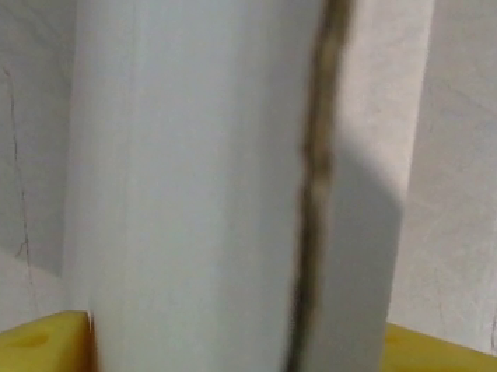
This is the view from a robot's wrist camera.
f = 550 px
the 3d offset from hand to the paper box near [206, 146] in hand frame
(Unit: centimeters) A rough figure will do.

0 cm right; 4 cm up; 1 cm back

